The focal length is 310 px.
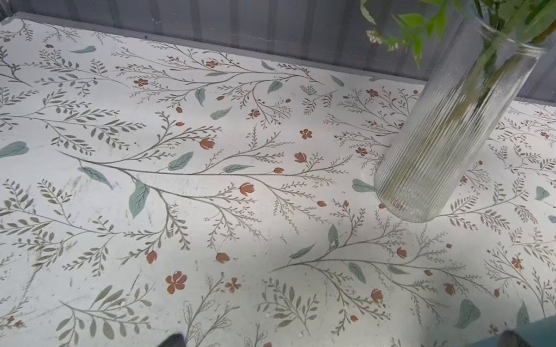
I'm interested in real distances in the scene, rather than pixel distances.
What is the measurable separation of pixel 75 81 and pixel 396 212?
400mm

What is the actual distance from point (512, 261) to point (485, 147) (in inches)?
6.91

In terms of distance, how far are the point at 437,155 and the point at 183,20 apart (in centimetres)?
42.7

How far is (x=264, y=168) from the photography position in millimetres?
360

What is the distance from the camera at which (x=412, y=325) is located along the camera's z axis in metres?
0.26

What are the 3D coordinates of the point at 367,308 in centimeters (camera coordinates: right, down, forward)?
(8.2, 11.3, 26.9)

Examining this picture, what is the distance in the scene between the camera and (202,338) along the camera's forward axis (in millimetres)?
255

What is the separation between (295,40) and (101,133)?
0.990 ft

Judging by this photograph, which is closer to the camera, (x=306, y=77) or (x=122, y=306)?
(x=122, y=306)

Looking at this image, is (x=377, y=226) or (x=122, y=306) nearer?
(x=122, y=306)

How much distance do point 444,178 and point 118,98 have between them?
378 mm

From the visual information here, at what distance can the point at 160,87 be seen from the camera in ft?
1.41

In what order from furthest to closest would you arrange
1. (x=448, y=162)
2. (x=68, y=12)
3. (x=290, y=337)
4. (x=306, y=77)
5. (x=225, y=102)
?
(x=68, y=12) > (x=306, y=77) > (x=225, y=102) > (x=448, y=162) > (x=290, y=337)

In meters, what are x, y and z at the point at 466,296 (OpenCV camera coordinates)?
(0.185, 0.114, 0.276)

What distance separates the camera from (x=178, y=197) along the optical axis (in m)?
0.33

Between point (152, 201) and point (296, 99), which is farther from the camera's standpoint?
point (296, 99)

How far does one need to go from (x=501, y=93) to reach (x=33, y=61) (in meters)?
0.51

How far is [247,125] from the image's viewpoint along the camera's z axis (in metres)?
0.40

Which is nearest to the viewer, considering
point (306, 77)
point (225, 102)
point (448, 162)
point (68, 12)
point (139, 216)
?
point (448, 162)

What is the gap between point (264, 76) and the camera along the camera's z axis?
18.23 inches

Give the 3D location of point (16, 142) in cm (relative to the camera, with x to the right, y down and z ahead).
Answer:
(-24.5, -2.9, 36.0)

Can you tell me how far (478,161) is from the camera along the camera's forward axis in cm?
39.1

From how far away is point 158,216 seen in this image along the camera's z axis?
31.8cm
